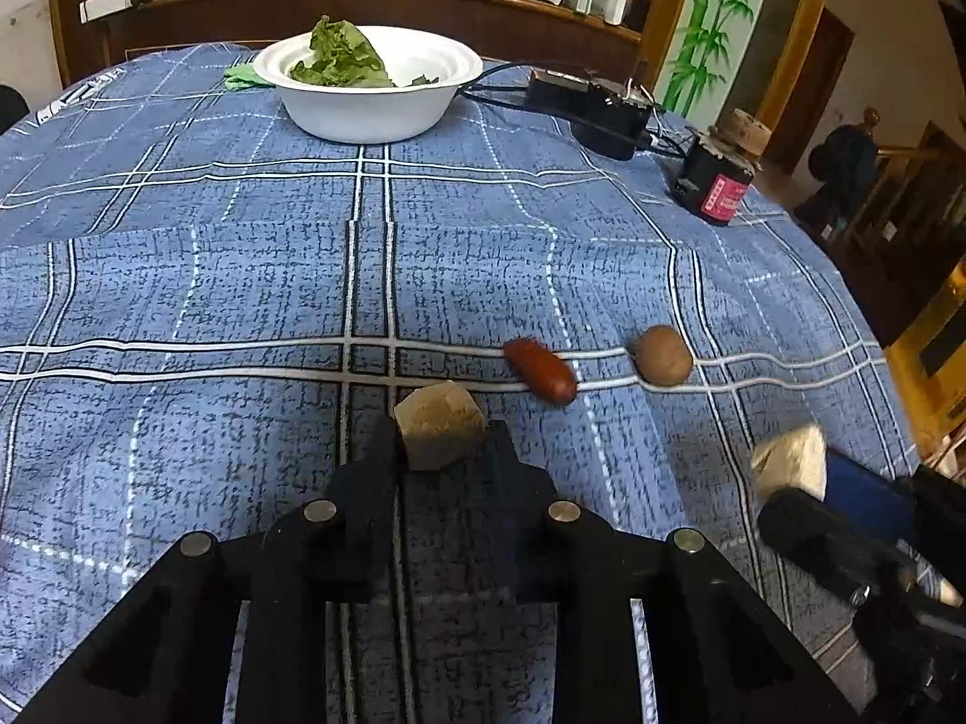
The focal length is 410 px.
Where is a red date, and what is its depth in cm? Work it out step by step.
Position in the image: (540, 370)
Edges: (526, 385), (557, 354)
Span in the image = √((557 − 526)² + (385 − 354)²) = 44 px
Real span ≈ 1.5 cm
Depth = focal length × real span ÷ span in the image = 410 × 1.5 ÷ 44 = 14.0 cm
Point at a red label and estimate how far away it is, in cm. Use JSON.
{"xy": [724, 203], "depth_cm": 24.1}
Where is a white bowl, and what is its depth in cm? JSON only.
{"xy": [369, 111], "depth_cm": 21.2}
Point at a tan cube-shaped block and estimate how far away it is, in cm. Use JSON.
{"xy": [440, 433], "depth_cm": 11.3}
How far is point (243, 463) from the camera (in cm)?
11.2
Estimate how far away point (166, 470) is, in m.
0.105
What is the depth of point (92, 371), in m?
0.119
